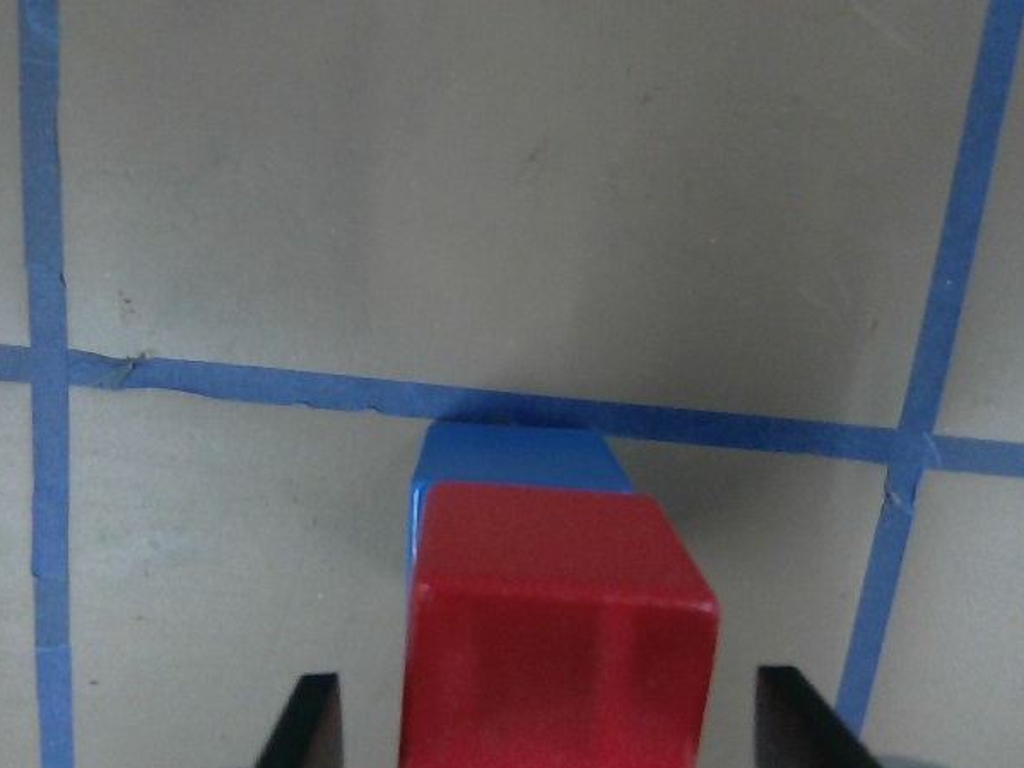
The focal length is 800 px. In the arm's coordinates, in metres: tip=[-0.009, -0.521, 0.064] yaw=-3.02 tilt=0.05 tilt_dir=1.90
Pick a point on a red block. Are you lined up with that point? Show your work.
Red block: pixel (558, 649)
Going straight down, the gripper lands at: (544, 696)
Gap right in the image ≈ 0.000 m
Gap up in the image ≈ 0.026 m
Image right, in the arm's axes = (cos(yaw), sin(yaw)) = (cos(-3.02), sin(-3.02)) = (-0.993, -0.121)
Image up, in the arm's axes = (-sin(yaw), cos(yaw)) = (0.121, -0.993)
Move = gap right · image right + gap up · image up = 0.000 · (-0.993, -0.121) + 0.026 · (0.121, -0.993) = (0.003, -0.026) m
Target = tip + move = (-0.009, -0.521) + (0.003, -0.026) = (-0.006, -0.547) m
Distance to move = √(0.003² + (-0.026)²) = 0.026 m
Lined up (within 0.02 m)? 0.026 ≥ 0.02, so no
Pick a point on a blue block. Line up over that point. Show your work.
Blue block: pixel (517, 460)
Going straight down, the gripper lands at: (544, 696)
Gap right in the image ≈ -0.003 m
Gap up in the image ≈ 0.041 m
Image right, in the arm's axes = (cos(yaw), sin(yaw)) = (cos(-3.02), sin(-3.02)) = (-0.993, -0.121)
Image up, in the arm's axes = (-sin(yaw), cos(yaw)) = (0.121, -0.993)
Move = gap right · image right + gap up · image up = -0.003 · (-0.993, -0.121) + 0.041 · (0.121, -0.993) = (0.008, -0.040) m
Target = tip + move = (-0.009, -0.521) + (0.008, -0.040) = (-0.001, -0.561) m
Distance to move = √(0.008² + (-0.040)²) = 0.041 m
Lined up before the move (within 0.02 m)? 0.041 ≥ 0.02, so no
